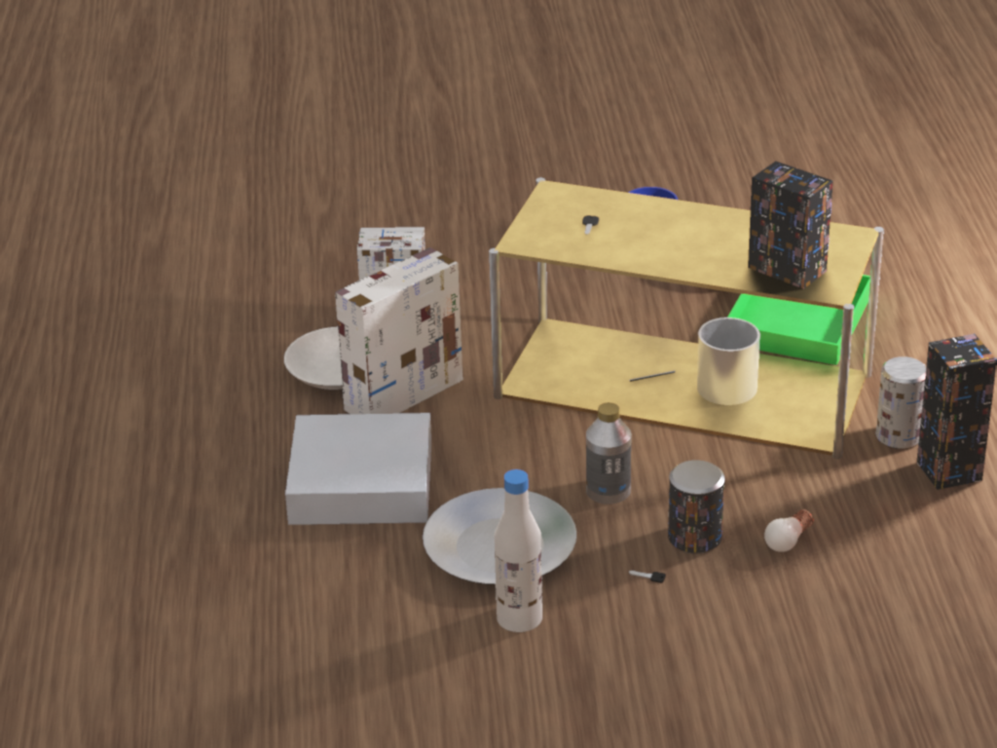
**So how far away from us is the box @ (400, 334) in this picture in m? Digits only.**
3.23

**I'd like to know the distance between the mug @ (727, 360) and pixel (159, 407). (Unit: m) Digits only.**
0.86

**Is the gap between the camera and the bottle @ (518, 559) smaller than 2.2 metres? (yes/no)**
No

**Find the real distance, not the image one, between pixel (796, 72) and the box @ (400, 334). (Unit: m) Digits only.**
1.31

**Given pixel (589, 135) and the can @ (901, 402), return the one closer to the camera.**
can @ (901, 402)

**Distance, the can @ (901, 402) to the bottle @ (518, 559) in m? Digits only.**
0.67

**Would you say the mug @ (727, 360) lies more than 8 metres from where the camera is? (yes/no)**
No

